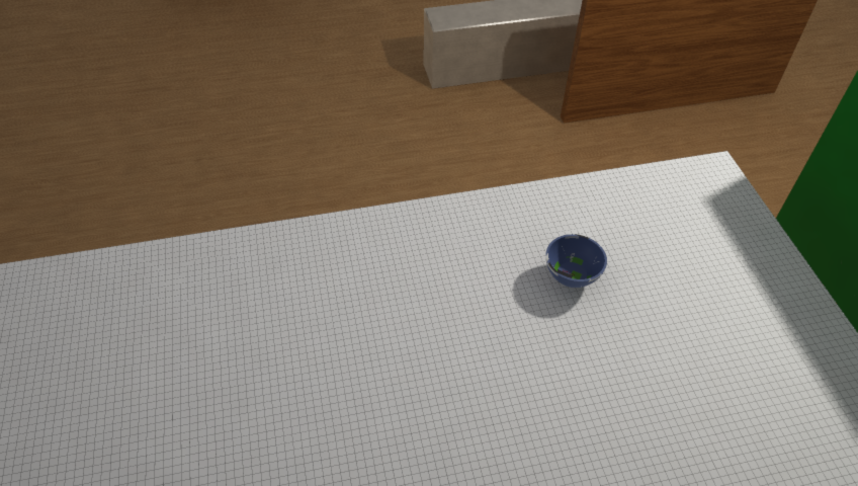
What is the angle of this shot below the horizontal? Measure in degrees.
Roughly 50°
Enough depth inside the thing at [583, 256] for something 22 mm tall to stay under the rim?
Yes
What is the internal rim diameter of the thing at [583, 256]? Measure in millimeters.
Roughly 74 mm
